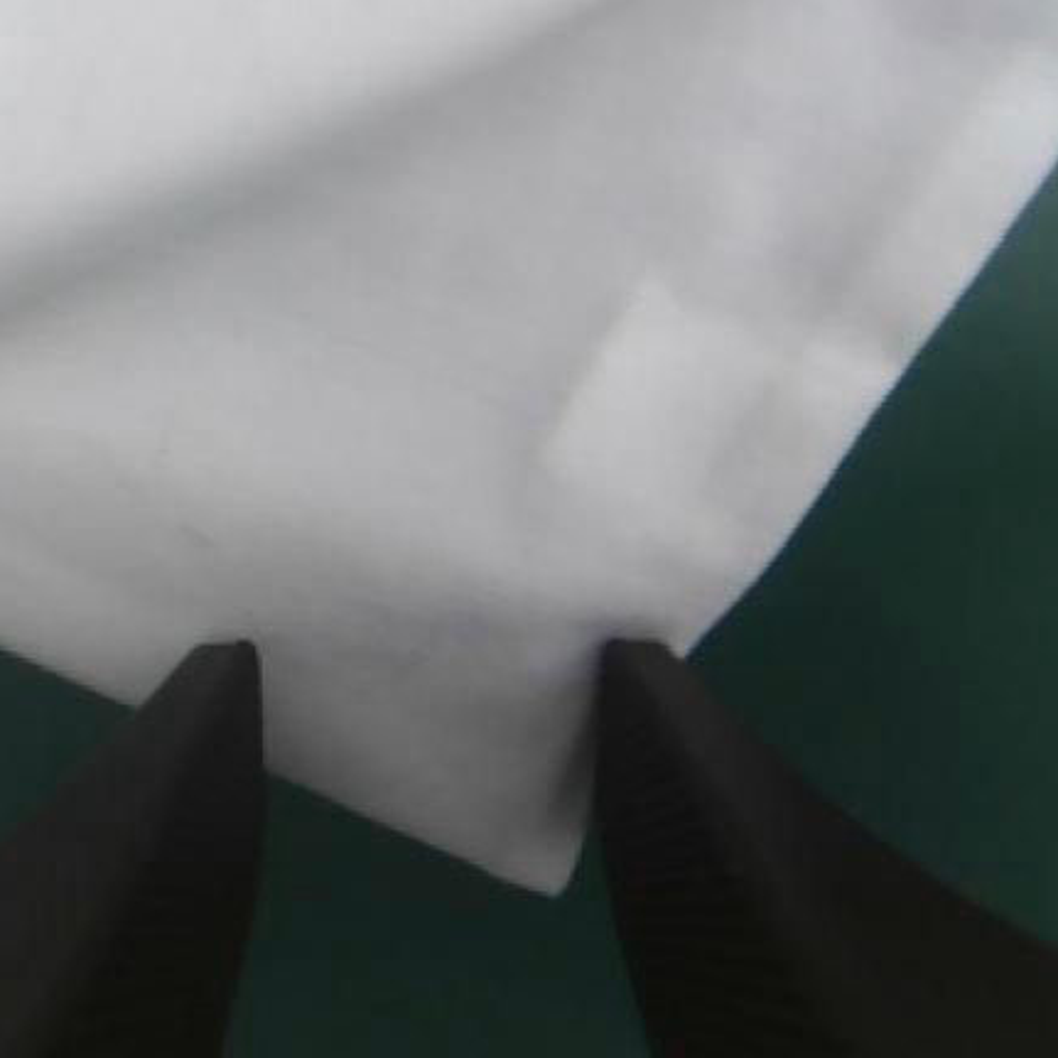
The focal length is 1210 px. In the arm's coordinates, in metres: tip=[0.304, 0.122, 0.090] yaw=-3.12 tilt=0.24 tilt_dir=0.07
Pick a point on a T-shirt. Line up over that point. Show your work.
T-shirt: pixel (241, 249)
Where the gripper would land: (447, 662)
Offset right in the picture ~ -0.023 m
Offset up in the picture ~ 0.045 m
Picture right, in the arm's axes = (cos(yaw), sin(yaw)) = (cos(-3.12), sin(-3.12)) = (-1.000, -0.022)
Picture up, in the arm's axes = (-sin(yaw), cos(yaw)) = (0.022, -1.000)
Move = offset right * picture right + offset up * picture up = -0.023 * (-1.000, -0.022) + 0.045 * (0.022, -1.000) = (0.024, -0.044) m
New position = tip + move = (0.304, 0.122) + (0.024, -0.044) = (0.328, 0.078) m
Distance to move = sqrt(0.024**2 + (-0.044)**2) = 0.050 m
Lined up before moving (within 0.02 m)? 0.050 >= 0.02, so no
